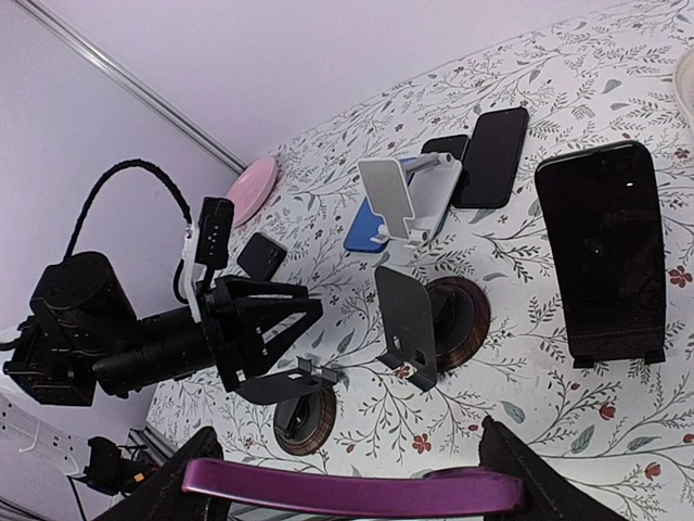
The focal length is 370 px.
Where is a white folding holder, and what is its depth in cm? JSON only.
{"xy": [410, 211], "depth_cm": 36.2}
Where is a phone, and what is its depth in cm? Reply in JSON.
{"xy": [492, 156], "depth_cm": 38.4}
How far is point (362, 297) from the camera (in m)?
0.424
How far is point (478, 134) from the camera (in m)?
0.418
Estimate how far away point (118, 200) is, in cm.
73.9
